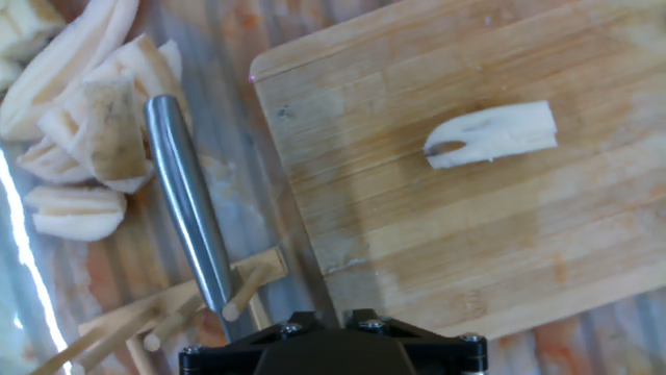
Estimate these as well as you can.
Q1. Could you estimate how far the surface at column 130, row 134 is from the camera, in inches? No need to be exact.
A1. 11 inches

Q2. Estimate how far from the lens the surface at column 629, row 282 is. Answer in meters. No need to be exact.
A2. 0.31 meters

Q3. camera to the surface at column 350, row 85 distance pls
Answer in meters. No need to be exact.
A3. 0.31 meters

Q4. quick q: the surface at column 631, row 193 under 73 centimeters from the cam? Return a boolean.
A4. True

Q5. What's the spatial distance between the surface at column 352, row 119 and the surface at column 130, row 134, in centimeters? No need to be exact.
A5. 14 centimeters

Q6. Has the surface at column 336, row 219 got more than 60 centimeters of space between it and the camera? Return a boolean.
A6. False

